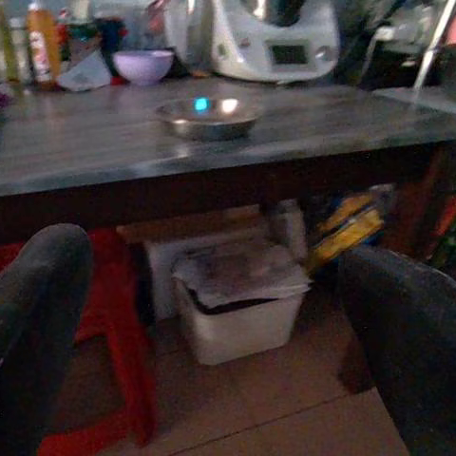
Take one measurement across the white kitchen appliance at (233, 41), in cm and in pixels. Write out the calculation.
Real size ≈ 41.4 cm
Edges: (168, 41), (338, 41)
Size in the image = 338 − 168 = 170 px
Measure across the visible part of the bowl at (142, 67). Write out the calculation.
Real size ≈ 12.3 cm
Edges: (115, 67), (169, 67)
Size in the image = 169 − 115 = 54 px
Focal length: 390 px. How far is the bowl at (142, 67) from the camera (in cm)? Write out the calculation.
Distance from the camera = focal length × real size ÷ size in the image = 390 × 12.3 ÷ 54 = 88.8 cm
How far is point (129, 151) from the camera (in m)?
0.482
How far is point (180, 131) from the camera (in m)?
0.514
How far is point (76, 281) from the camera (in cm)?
8.9
